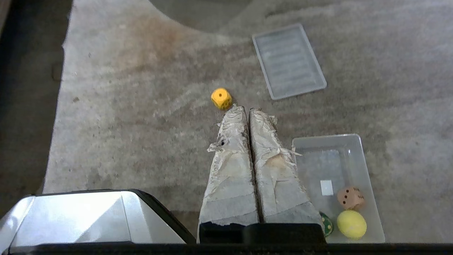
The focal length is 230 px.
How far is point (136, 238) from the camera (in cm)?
41.2
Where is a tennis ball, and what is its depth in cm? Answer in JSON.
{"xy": [351, 224], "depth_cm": 55.5}
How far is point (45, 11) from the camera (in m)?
0.998
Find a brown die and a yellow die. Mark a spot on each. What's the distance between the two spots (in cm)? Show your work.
Brown die: at (350, 198), depth: about 57.4 cm
Yellow die: at (221, 98), depth: about 71.1 cm
Gap across the image: about 42.9 cm
Depth gap = 71.1 - 57.4 = 13.7 cm
Straight-line distance = sqrt(gap across the image^2 + depth gap^2) = sqrt(42.9^2 + 13.7^2) = 45.0 cm
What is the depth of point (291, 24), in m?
0.840
